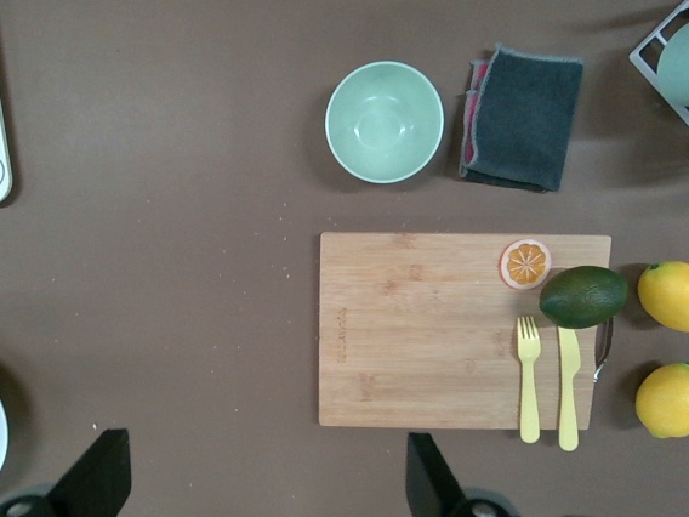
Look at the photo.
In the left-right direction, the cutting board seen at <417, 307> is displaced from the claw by 14.7 centimetres to the right.
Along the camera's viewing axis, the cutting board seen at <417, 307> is 54.7 centimetres out.
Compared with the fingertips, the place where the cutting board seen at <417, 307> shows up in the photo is higher.
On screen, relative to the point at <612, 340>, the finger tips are lower.
